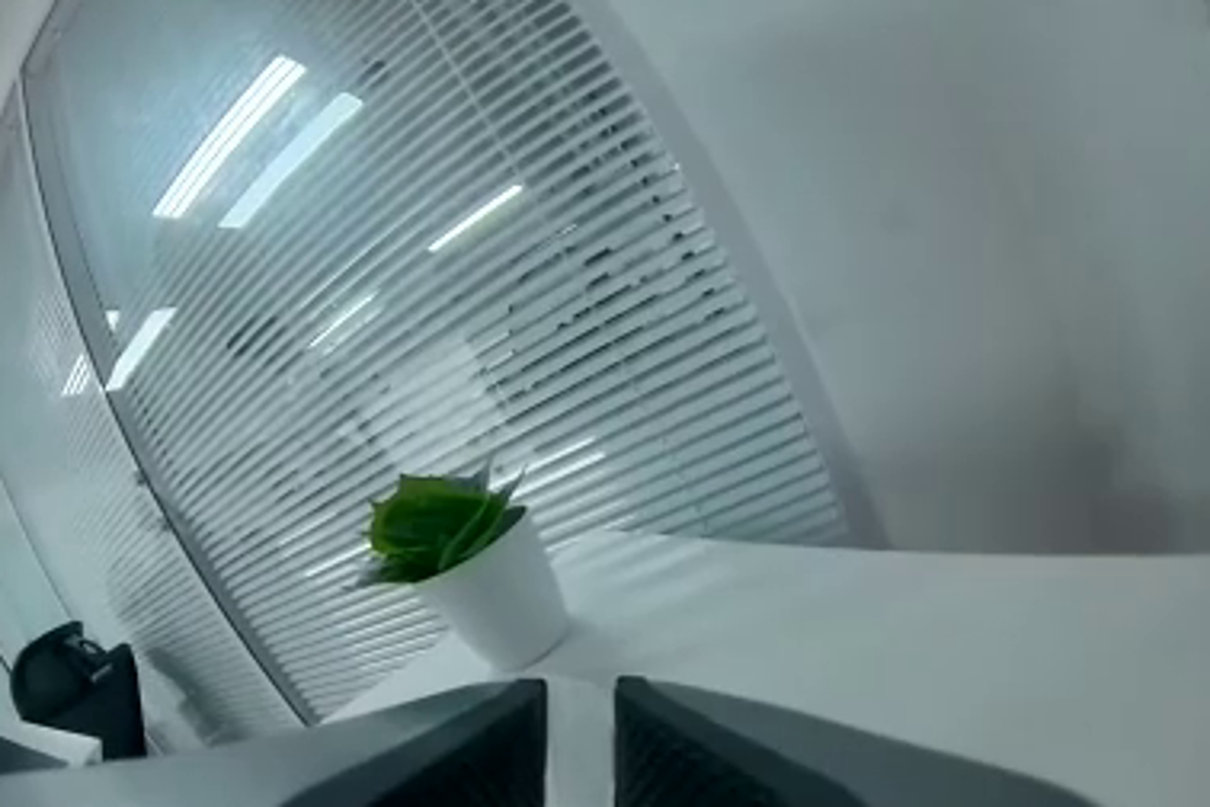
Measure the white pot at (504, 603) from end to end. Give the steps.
True span ~ 8.4 cm
Edges: (459, 634), (551, 570)
Span in pixels = sqrt((551 - 459)**2 + (634 - 570)**2) = 112 px
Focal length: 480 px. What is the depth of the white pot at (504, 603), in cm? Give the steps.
Depth = focal length * true span / span in pixels = 480 * 8.4 / 112 = 36.0 cm
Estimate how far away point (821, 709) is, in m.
0.186
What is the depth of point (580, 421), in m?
0.570
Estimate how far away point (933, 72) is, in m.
0.338
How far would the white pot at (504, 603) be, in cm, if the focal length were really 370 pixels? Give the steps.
Depth = focal length * true span / span in pixels = 370 * 8.4 / 112 = 27.8 cm
